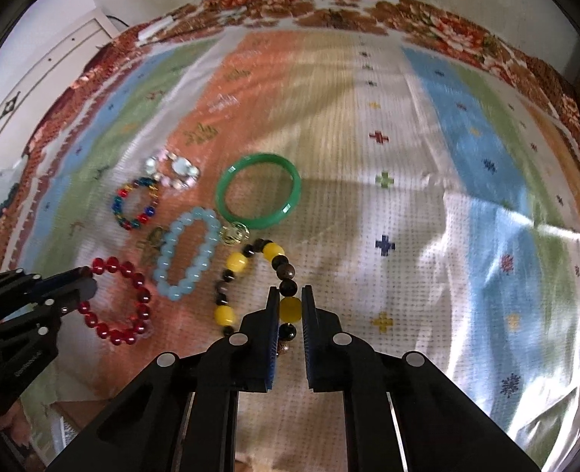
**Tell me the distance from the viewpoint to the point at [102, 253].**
around 177 mm

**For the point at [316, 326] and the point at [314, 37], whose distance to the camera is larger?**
the point at [314, 37]

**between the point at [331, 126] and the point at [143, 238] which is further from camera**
the point at [331, 126]

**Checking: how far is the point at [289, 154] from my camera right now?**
around 203 mm

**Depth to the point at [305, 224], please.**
around 175 mm

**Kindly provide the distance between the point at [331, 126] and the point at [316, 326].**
around 196 mm

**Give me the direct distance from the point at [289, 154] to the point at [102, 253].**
around 207 mm

